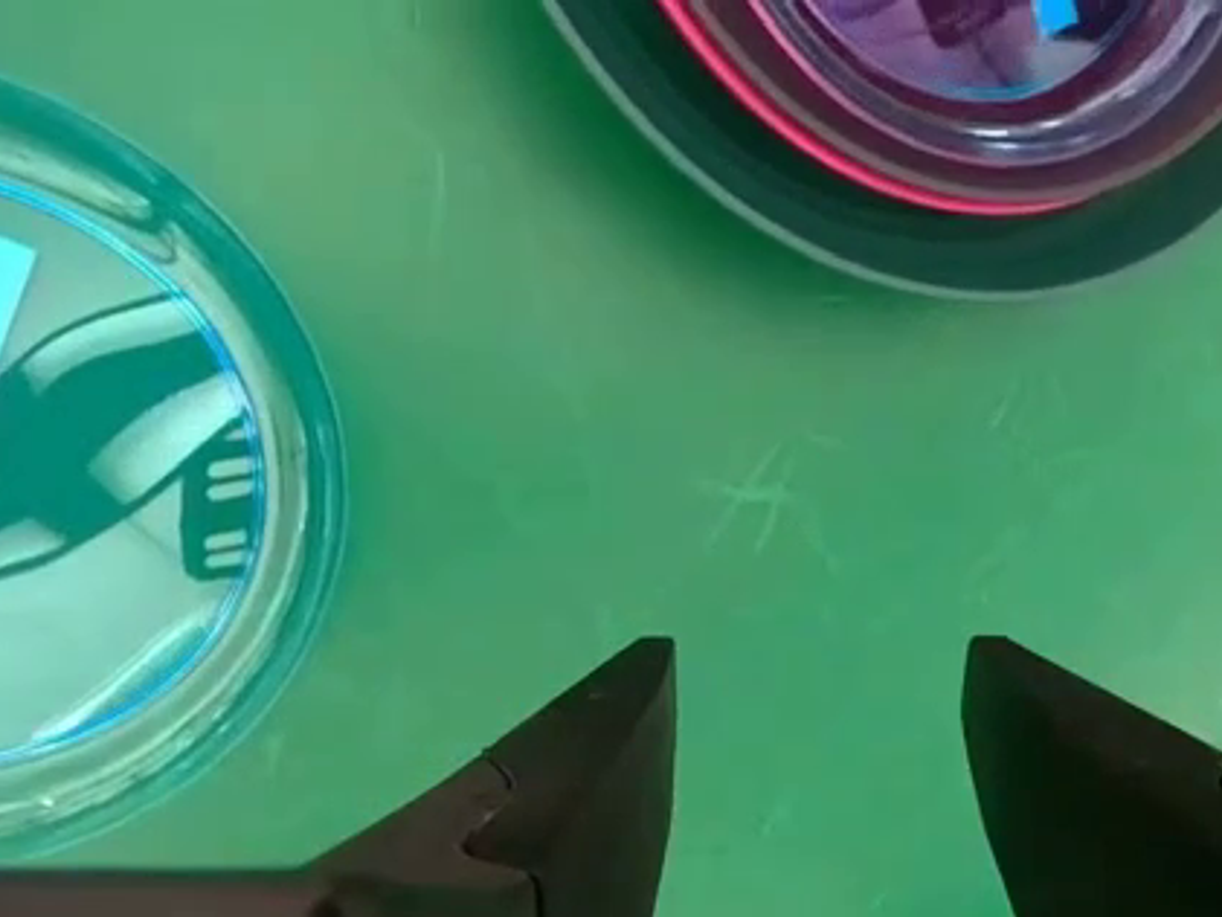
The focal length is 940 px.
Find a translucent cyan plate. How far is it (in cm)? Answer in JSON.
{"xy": [74, 448], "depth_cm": 19.4}
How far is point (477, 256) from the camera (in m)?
0.22
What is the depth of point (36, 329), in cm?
18.8
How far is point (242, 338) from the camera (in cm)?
20.1
